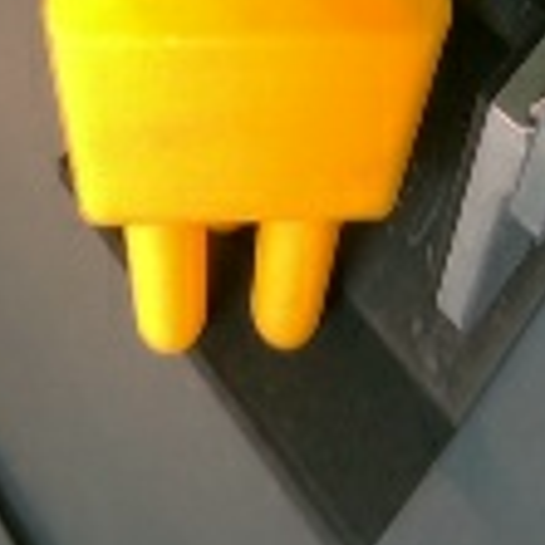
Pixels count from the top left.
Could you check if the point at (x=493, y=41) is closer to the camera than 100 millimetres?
No
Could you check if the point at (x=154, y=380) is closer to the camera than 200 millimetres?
No
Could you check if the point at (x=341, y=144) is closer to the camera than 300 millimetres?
Yes
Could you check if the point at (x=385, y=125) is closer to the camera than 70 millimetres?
No
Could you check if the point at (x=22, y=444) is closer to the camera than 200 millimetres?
No
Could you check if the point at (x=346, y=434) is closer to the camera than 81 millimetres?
No
